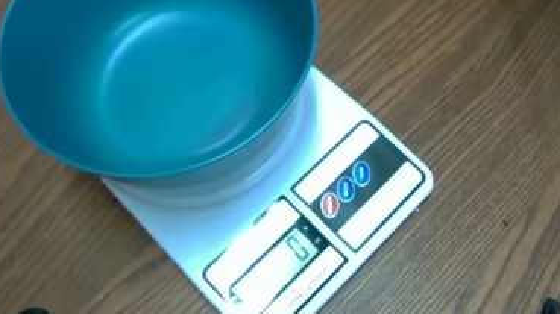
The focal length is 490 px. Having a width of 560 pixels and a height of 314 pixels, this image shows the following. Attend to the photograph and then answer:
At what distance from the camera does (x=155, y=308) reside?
301mm

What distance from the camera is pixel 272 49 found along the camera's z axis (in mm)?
313

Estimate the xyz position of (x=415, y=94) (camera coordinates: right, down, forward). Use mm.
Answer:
(96, -44, 346)

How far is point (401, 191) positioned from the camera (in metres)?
0.303

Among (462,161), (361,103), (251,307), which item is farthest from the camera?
(361,103)

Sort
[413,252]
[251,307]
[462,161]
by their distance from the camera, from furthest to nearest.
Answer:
1. [462,161]
2. [413,252]
3. [251,307]

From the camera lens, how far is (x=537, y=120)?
0.331 meters

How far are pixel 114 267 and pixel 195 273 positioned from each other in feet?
0.196

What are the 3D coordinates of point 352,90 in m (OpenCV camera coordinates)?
(0.052, -0.047, 0.350)

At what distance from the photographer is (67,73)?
30.6cm

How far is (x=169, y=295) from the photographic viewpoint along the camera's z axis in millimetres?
304

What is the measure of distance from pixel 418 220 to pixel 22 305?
0.829ft

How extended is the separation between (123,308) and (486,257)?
225 millimetres

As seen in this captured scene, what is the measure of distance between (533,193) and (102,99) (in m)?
0.282

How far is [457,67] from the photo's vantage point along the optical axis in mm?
351

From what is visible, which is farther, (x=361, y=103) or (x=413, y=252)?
(x=361, y=103)

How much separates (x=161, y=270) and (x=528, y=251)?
0.751 feet

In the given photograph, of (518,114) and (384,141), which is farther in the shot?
(518,114)

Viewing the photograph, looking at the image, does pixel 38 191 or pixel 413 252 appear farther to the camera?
pixel 38 191

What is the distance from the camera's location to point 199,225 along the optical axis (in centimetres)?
29.9

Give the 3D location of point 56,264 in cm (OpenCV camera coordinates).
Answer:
(-14.1, 6.9, 31.7)

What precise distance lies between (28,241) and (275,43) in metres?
0.205

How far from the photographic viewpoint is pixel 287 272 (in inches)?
11.35
